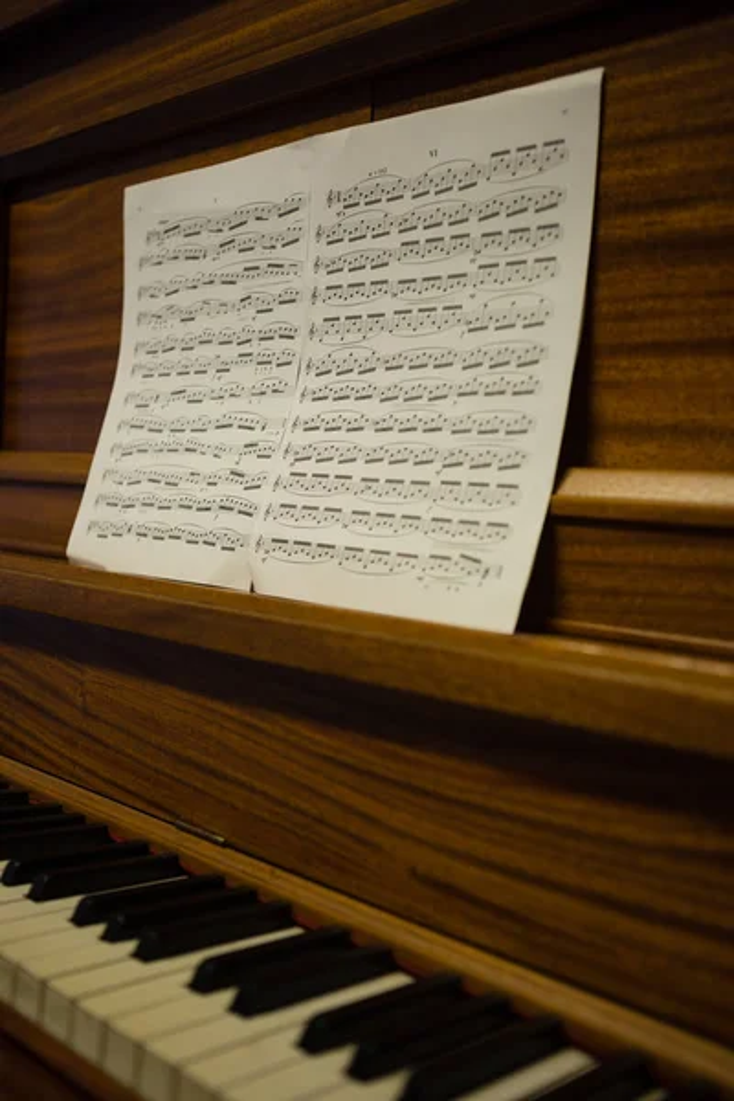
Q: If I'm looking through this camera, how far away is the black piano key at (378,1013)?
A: around 30 in
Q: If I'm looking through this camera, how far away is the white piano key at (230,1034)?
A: around 30 in
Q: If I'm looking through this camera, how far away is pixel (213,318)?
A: around 42 in
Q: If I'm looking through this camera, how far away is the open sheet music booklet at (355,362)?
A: around 38 in
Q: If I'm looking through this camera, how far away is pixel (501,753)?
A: around 33 in
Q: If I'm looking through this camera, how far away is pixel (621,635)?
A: around 33 in
